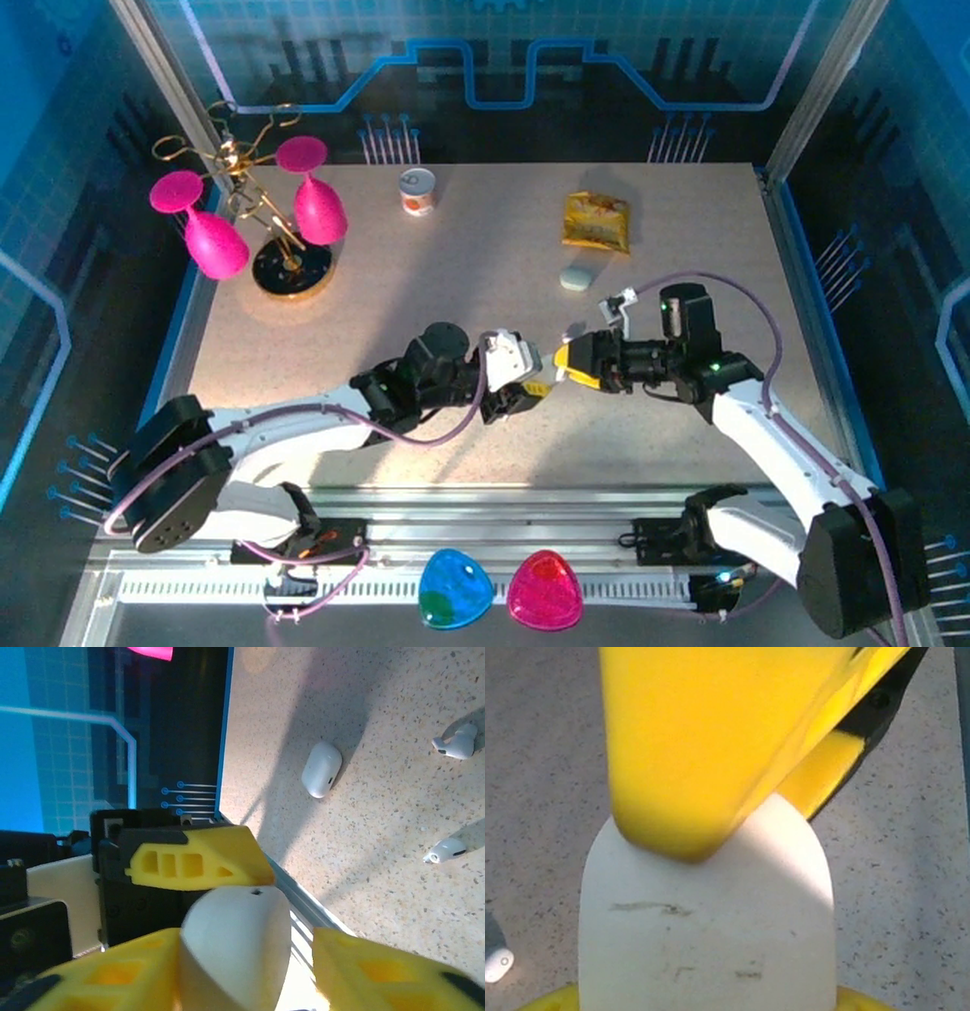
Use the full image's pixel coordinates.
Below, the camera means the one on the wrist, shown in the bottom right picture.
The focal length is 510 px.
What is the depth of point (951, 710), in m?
0.42
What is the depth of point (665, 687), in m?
0.06
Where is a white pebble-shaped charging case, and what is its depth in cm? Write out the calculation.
Pixel: (704, 980)
Opposite edges: (577, 977), (834, 969)
Size in the image = √((834 − 577)² + (977 − 969)²) = 257 px
True size ≈ 3.8 cm
Depth = focal length × true size ÷ size in the image = 510 × 3.8 ÷ 257 = 7.5 cm
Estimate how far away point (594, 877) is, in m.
0.08
